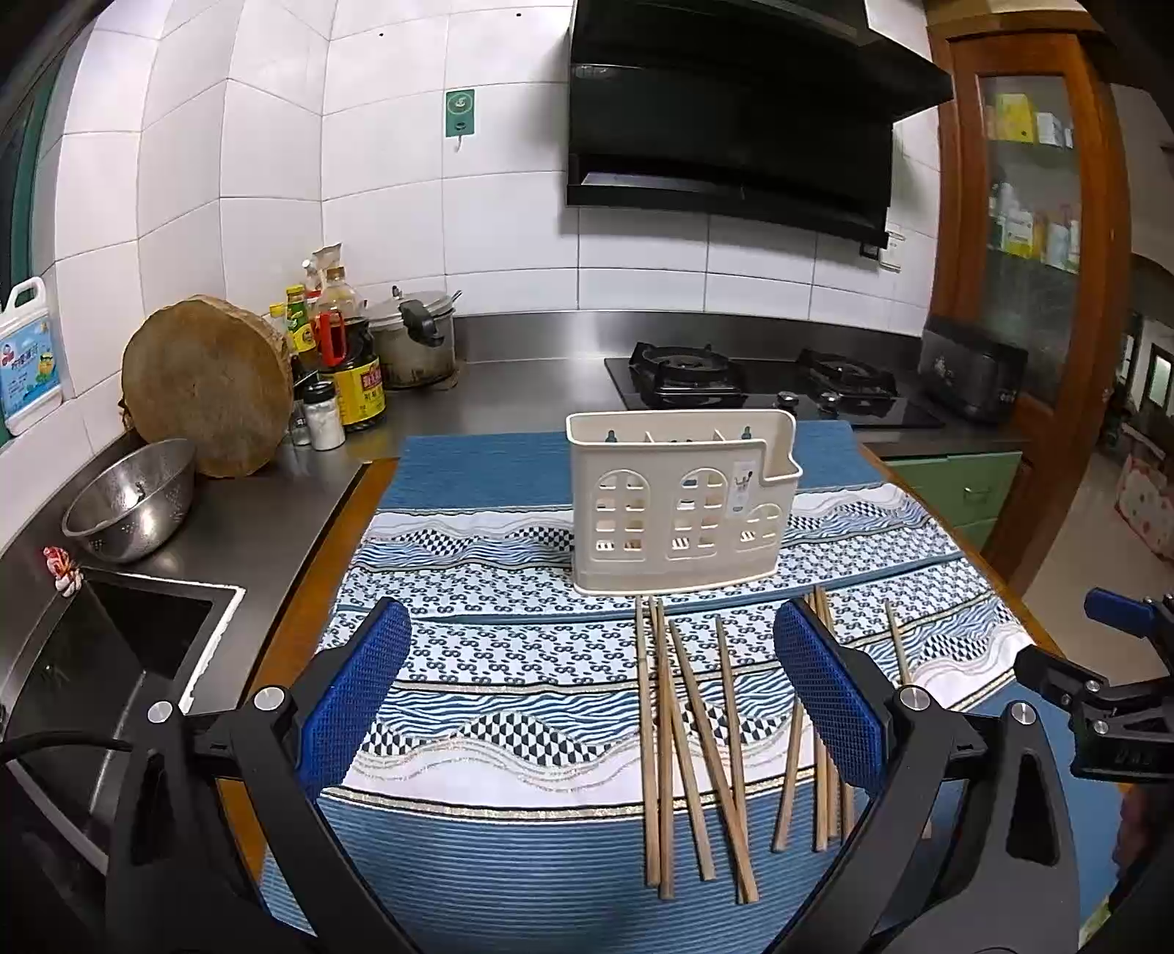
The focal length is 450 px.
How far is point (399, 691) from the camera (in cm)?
28.4
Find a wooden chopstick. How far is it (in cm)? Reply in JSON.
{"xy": [727, 806], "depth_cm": 20.8}
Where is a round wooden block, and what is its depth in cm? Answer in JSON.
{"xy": [226, 349], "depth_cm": 47.6}
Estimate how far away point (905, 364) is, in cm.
118.9
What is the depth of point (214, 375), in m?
0.49
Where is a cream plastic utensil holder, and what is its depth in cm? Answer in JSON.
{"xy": [682, 498], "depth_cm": 33.7}
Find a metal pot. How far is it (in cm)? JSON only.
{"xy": [409, 329], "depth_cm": 79.3}
